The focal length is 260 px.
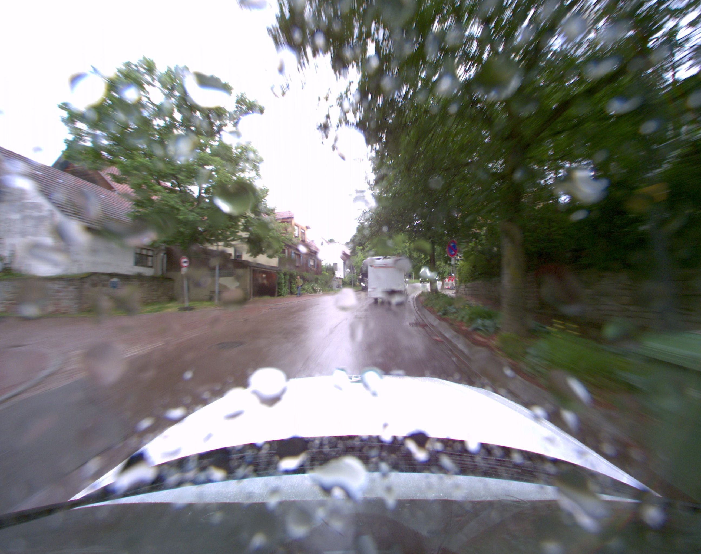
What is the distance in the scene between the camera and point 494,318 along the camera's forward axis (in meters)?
6.30

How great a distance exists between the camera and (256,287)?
20745 mm

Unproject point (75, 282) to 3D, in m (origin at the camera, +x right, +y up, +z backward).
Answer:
(-14.64, -0.34, -13.74)

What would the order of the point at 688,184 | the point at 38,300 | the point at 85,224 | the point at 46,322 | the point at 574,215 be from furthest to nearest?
the point at 85,224 > the point at 38,300 > the point at 46,322 > the point at 574,215 > the point at 688,184

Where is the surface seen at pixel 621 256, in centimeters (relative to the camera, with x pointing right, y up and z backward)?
(655, 45, -644)

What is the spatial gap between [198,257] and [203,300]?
3.34 m

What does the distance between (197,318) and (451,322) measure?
9985 mm

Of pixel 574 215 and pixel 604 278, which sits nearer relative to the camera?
pixel 604 278

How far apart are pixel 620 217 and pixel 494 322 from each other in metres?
4.25

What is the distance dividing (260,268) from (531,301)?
18294mm

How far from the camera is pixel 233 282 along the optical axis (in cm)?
1929

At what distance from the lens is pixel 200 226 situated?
14.0m

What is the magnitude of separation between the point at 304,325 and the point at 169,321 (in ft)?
19.6

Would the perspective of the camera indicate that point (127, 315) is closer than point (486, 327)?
No

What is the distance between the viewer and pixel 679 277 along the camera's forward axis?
509cm

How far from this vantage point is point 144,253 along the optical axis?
2126 cm

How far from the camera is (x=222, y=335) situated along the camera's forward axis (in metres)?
7.17

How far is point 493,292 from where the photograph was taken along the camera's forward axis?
1385cm

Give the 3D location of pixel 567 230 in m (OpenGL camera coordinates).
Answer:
(6.40, 1.33, -7.91)

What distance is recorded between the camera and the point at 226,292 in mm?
19520

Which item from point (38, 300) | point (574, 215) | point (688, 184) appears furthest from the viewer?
point (38, 300)

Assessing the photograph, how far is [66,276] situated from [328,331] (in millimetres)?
16171

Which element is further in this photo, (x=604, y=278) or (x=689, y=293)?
(x=604, y=278)
